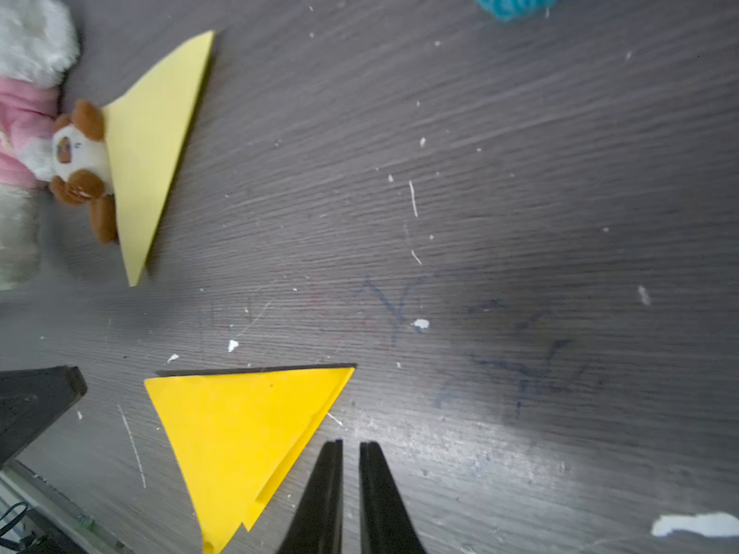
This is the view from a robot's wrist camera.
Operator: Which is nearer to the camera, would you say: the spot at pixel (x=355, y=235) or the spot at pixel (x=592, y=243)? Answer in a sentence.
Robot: Checking the spot at pixel (x=355, y=235) against the spot at pixel (x=592, y=243), the one with less depth is the spot at pixel (x=592, y=243).
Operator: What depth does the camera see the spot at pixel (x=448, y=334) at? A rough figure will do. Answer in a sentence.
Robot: The distance from the camera to the spot at pixel (x=448, y=334) is 14 cm.
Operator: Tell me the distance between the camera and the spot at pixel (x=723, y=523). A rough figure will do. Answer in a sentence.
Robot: The range from the camera to the spot at pixel (x=723, y=523) is 10 cm.
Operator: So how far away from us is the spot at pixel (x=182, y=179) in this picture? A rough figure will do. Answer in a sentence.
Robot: The camera is separated from the spot at pixel (x=182, y=179) by 24 cm.
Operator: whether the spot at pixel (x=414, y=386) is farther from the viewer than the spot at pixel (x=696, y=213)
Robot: Yes.
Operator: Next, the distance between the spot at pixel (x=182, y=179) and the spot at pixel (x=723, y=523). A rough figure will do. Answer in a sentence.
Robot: Between the spot at pixel (x=182, y=179) and the spot at pixel (x=723, y=523), the distance is 33 cm.
